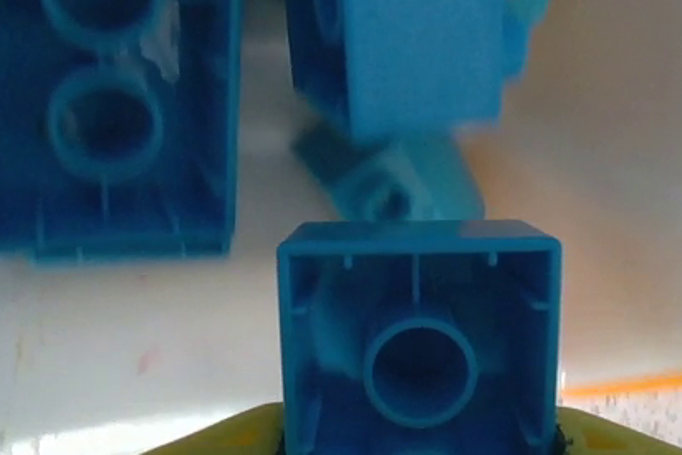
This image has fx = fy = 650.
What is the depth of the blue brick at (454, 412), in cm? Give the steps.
Actual span ≈ 3.2 cm
Edge pixels: (285, 412), (555, 412)
Span in pixels = 555 - 285 = 270 px
Depth = focal length · actual span / span in pixels = 650 · 3.2 / 270 = 7.7 cm
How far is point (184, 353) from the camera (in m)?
0.14
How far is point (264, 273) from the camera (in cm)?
14.5
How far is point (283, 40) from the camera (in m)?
0.13
